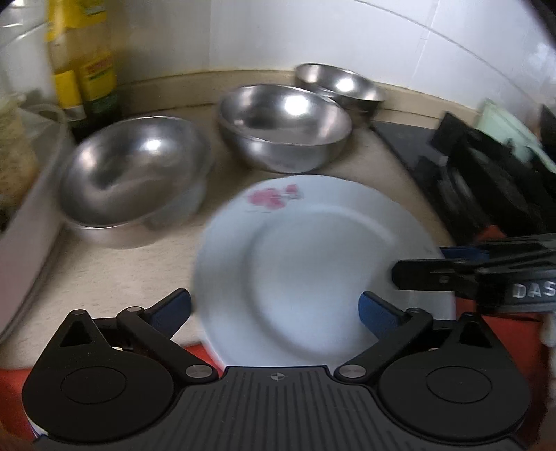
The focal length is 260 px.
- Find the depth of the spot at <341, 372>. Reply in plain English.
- Close to 6.1 cm.
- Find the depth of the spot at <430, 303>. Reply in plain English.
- Close to 15.0 cm.
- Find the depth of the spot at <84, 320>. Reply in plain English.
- Close to 7.4 cm.
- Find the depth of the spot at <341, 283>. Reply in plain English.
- Close to 16.4 cm.
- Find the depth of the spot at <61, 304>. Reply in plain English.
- Close to 13.1 cm.
